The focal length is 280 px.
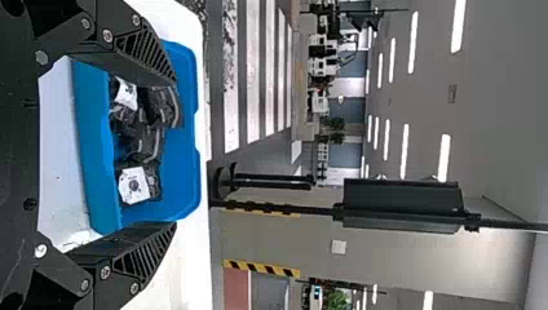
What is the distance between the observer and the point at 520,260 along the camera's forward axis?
2276mm

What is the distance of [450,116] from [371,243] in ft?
8.584

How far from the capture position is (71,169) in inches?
15.07

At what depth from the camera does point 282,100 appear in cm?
566.3

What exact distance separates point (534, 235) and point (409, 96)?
462.6cm

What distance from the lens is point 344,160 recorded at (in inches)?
488.62

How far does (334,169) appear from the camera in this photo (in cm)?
1255.1

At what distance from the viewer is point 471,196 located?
3.058 metres

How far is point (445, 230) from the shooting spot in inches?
69.13

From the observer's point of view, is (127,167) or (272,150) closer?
(127,167)

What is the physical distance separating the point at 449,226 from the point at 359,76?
11222 millimetres

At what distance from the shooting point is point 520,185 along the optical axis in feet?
8.035

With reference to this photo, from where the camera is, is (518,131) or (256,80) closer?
(518,131)

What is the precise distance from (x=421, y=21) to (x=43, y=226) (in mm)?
6798

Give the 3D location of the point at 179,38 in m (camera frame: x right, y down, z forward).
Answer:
(-0.215, -0.263, 0.629)

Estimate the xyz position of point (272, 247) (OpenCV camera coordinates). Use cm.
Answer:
(-2.2, 92.2, 275.4)

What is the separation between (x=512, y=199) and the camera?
8.301 feet

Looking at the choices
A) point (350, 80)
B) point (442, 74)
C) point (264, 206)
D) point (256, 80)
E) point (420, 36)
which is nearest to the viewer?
point (264, 206)

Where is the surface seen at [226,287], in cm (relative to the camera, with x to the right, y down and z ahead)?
(-51.8, 146.0, 304.0)

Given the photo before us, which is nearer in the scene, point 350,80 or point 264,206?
point 264,206

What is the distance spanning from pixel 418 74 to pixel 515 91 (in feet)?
11.054

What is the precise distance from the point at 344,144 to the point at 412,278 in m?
10.141

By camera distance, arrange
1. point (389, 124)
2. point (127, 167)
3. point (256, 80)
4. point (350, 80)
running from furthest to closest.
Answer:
point (350, 80) > point (389, 124) > point (256, 80) > point (127, 167)
